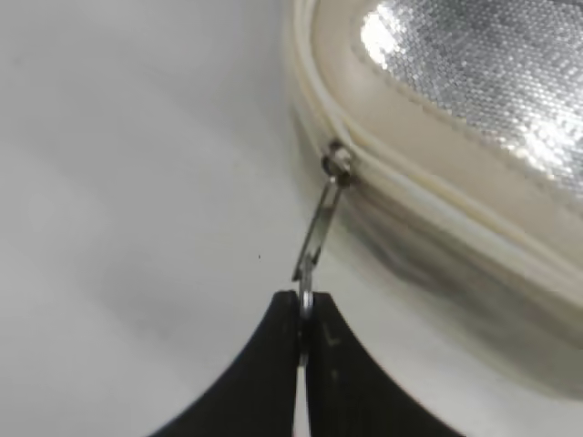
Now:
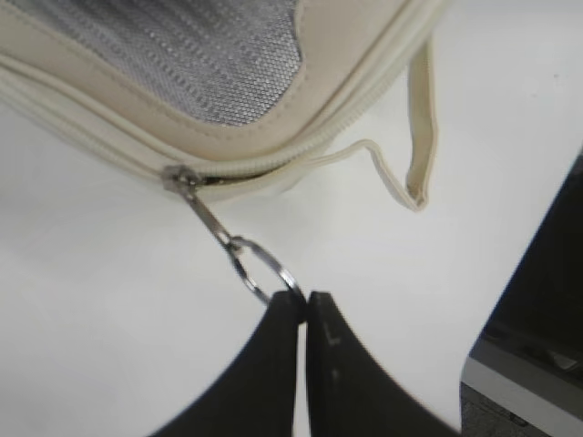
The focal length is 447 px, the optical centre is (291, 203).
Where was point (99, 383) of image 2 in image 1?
out of view
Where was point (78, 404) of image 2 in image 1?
out of view
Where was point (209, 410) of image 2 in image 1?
on the gripper
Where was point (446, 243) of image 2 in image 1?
out of view
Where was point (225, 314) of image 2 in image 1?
out of view
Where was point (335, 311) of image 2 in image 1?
on the gripper
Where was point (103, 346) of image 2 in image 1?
out of view
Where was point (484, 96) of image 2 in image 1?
out of view
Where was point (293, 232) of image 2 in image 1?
out of view
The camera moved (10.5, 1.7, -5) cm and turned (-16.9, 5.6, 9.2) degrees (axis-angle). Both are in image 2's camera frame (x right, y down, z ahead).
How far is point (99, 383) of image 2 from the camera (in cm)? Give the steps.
Match in image 1: out of view, so can't triangulate
Estimated depth ~ 28.2 cm
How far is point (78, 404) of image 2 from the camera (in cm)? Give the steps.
Match in image 1: out of view, so can't triangulate
Estimated depth ~ 28.2 cm
